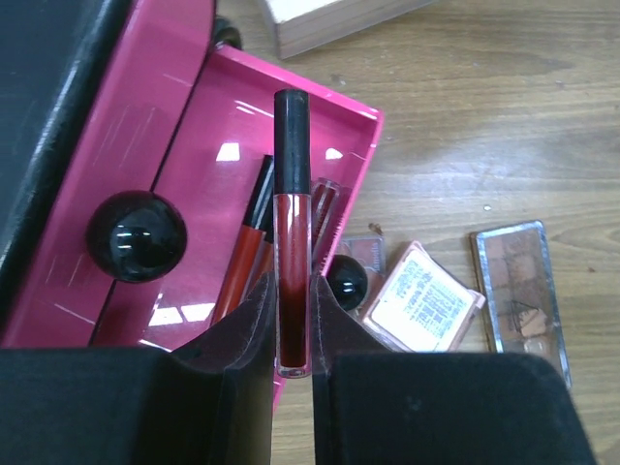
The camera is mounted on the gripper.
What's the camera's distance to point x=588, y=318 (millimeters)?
roughly 287 mm
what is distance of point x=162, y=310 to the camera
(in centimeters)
roughly 20.3 cm
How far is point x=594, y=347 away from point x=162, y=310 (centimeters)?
roughly 31.3 cm
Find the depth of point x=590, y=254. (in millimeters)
roughly 286 mm
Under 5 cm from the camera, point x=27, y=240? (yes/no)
no
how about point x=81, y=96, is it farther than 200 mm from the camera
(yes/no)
no
